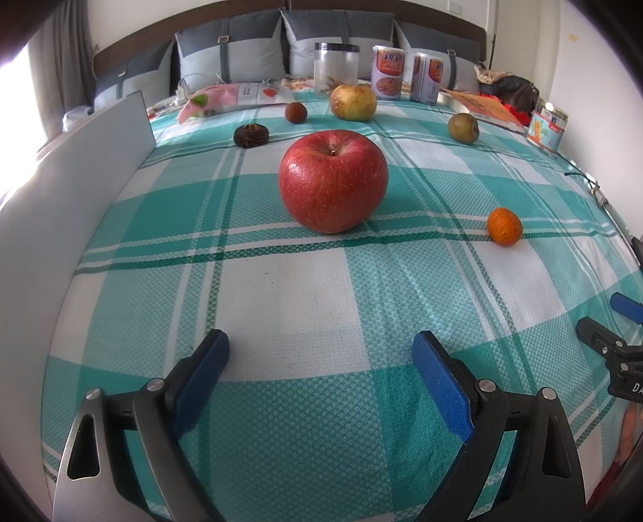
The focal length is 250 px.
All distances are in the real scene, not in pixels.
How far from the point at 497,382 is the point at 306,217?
141mm

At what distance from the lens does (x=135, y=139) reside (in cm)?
22.9

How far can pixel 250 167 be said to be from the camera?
0.218 m

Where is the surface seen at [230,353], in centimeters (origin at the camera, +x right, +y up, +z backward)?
(-4.3, -4.3, -11.1)

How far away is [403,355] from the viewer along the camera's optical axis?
0.109m

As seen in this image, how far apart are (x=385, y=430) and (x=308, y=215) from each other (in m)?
0.117

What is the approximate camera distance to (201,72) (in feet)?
2.665

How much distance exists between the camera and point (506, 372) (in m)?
0.096

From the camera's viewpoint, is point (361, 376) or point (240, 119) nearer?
point (361, 376)

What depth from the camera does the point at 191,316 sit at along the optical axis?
0.123 metres

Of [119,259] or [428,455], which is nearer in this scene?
[428,455]

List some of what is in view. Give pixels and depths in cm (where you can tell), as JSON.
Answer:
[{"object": "small orange mandarin", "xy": [504, 226], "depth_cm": 14.5}, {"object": "white board", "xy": [72, 193]}, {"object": "yellow-green pear-like fruit", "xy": [354, 102], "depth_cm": 27.3}, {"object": "teal-and-white checked bedspread", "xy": [281, 305], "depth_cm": 12.8}, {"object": "clear jar", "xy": [336, 64]}, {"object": "red apple", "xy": [334, 181], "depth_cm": 12.3}]

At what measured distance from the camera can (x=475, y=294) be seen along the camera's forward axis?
128mm

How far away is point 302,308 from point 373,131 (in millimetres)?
253

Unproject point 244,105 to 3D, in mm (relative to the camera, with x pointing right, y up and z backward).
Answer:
(-126, 275, -346)

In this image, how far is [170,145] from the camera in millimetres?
281

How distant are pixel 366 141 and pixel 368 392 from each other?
13.3 centimetres

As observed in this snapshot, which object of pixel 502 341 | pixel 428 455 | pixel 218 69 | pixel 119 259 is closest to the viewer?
pixel 428 455
